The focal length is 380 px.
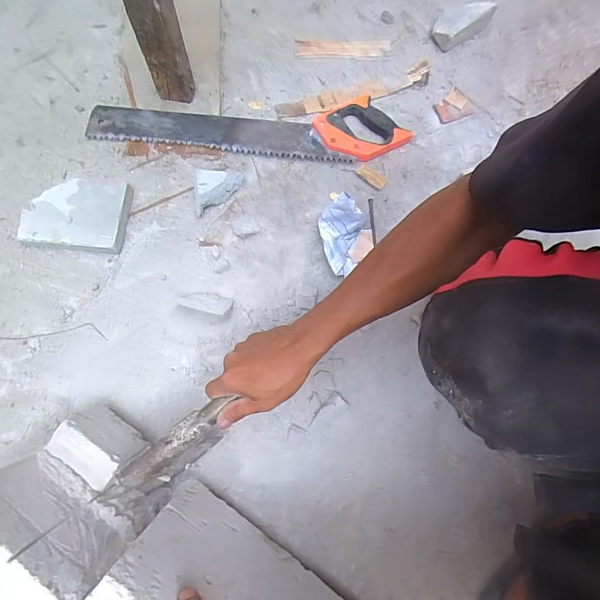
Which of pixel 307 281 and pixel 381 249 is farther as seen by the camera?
pixel 307 281

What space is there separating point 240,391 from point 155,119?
0.527m

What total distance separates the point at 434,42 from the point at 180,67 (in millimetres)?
500

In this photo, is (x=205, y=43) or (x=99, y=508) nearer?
(x=99, y=508)

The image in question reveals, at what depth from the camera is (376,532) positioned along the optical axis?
0.526 m

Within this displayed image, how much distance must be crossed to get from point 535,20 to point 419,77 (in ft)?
1.003

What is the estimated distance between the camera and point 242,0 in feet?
2.503

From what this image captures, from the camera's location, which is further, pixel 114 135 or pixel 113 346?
pixel 114 135

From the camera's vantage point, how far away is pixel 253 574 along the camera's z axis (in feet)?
1.412

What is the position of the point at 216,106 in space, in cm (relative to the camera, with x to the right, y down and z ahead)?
(-15.4, -35.7, 69.9)

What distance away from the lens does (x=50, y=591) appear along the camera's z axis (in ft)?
1.082

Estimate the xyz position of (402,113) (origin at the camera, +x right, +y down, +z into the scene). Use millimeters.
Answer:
(192, -348, 708)

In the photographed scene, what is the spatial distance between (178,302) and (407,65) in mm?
628

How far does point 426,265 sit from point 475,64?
609mm

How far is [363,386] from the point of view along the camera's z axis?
57.6 centimetres

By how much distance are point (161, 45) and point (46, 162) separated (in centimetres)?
28.7

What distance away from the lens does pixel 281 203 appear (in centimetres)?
64.9

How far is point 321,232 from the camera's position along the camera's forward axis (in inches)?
24.34

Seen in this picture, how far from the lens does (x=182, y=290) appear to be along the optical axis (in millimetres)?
602

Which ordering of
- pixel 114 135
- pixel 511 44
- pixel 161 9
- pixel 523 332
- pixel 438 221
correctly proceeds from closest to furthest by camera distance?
1. pixel 523 332
2. pixel 438 221
3. pixel 161 9
4. pixel 114 135
5. pixel 511 44

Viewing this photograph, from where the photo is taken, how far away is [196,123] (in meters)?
0.669

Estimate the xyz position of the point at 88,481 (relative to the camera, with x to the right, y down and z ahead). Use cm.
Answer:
(-25.4, 21.7, 45.3)

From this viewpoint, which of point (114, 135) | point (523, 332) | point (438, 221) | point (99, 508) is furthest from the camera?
point (114, 135)
